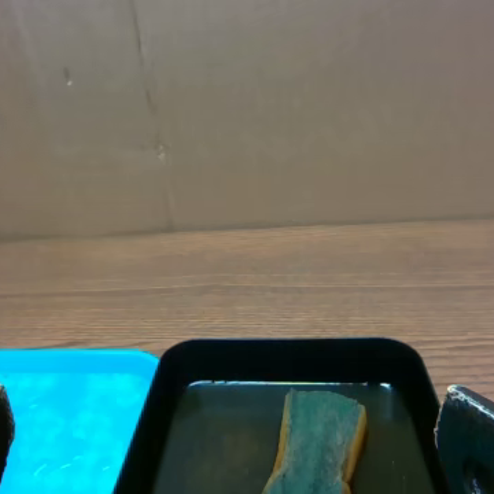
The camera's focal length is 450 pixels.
<question>Can you tell me the distance from the gripper's fingers to the sponge?
[A] 6.7 cm [B] 11.5 cm [C] 34.8 cm [D] 20.0 cm</question>
<answer>D</answer>
